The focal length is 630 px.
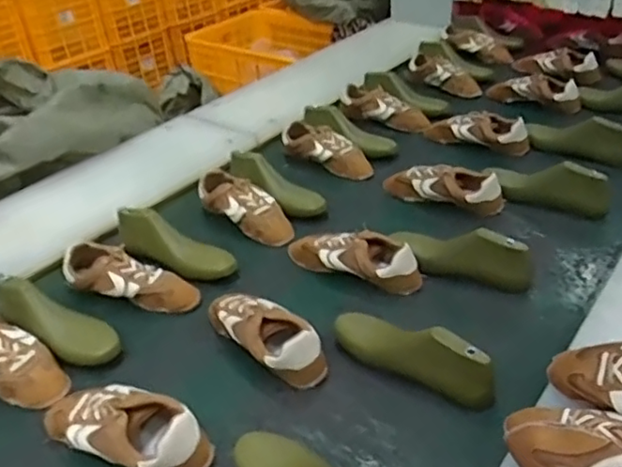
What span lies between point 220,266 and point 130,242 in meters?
0.163

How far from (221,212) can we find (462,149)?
2.020 feet

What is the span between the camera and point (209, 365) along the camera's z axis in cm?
92.8

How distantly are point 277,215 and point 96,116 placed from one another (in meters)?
0.536

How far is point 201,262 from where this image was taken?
43.56 inches

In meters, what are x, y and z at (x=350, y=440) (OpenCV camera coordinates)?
(0.052, 0.273, 0.814)

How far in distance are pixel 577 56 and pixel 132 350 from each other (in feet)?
4.789

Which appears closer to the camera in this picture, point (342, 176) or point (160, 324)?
point (160, 324)

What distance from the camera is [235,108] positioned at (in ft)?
5.384

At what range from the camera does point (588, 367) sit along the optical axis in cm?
71.1

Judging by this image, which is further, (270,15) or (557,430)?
(270,15)

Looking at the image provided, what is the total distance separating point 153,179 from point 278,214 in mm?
339

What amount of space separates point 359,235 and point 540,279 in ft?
1.058

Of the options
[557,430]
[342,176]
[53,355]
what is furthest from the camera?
[342,176]

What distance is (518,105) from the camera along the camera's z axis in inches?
67.49

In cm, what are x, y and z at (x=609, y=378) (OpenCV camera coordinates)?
(34.5, 16.7, 69.3)

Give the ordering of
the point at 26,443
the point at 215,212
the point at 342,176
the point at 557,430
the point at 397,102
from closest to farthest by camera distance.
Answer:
the point at 557,430 → the point at 26,443 → the point at 215,212 → the point at 342,176 → the point at 397,102

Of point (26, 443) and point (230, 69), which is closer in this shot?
point (26, 443)

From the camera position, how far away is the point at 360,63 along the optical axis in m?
1.677

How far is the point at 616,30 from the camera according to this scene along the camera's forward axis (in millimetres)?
1899

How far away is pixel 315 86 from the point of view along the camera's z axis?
5.313 feet

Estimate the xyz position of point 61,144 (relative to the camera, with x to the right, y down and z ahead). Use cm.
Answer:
(-53.2, -19.0, 139.2)

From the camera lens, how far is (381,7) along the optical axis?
7.354 feet
